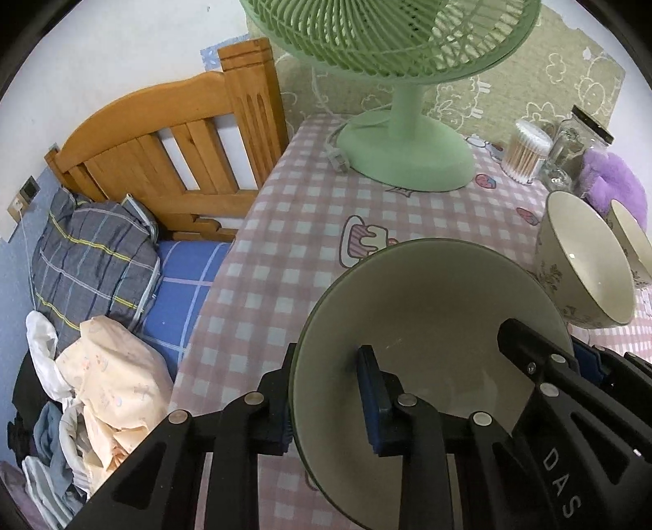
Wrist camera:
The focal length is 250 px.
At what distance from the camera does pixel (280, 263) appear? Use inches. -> 7.7in
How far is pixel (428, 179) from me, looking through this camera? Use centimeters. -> 23.4cm
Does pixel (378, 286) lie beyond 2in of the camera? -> yes
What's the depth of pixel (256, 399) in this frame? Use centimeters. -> 7.2cm
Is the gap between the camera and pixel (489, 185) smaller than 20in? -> yes
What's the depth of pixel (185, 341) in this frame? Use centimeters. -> 45.7cm
